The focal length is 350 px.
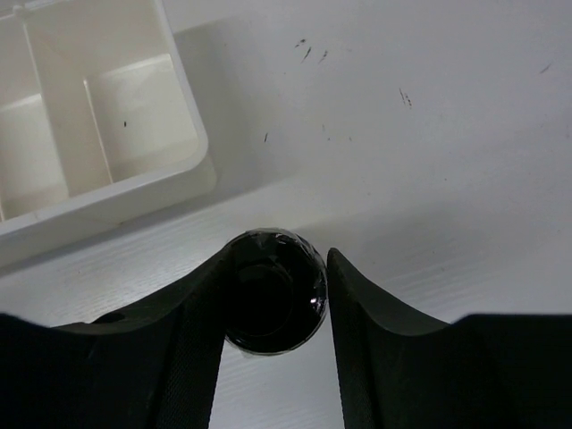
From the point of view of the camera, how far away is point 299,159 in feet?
0.909

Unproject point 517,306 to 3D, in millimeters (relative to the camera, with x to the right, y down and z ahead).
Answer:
(169, 71, 261)

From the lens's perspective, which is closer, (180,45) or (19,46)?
(19,46)

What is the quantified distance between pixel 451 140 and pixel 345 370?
0.767 ft

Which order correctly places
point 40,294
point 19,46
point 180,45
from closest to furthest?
point 19,46 → point 40,294 → point 180,45

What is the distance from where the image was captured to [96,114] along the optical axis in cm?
27.6

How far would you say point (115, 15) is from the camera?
0.234 metres

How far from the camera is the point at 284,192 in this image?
0.273m

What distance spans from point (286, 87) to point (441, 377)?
0.893 ft

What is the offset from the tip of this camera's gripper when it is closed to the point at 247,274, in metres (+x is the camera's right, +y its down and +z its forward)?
(-0.014, 0.008, 0.001)

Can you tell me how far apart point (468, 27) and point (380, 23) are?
0.247ft

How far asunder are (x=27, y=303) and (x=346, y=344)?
0.891ft

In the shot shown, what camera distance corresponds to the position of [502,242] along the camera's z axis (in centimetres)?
26.8

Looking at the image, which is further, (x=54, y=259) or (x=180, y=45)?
(x=180, y=45)

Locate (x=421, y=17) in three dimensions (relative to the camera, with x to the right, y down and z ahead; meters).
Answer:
(0.108, -0.165, 0.295)

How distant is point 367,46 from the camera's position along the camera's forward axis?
291mm

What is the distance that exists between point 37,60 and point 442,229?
0.300m

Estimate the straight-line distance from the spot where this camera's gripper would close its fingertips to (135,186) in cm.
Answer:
8.9

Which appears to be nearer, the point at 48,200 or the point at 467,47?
the point at 48,200

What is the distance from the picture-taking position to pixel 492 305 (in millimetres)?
261

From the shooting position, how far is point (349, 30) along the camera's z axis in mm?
293

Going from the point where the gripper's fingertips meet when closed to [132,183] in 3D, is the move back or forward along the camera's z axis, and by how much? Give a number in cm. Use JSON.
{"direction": "forward", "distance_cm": 3.2}

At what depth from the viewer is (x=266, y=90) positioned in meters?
0.285

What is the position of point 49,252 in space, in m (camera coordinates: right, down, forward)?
(-0.187, 0.031, 0.266)

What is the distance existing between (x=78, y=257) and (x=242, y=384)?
0.515 feet

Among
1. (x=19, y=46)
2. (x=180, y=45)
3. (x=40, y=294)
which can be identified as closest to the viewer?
(x=19, y=46)

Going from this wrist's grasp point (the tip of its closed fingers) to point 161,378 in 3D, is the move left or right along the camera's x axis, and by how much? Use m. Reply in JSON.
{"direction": "left", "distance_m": 0.021}
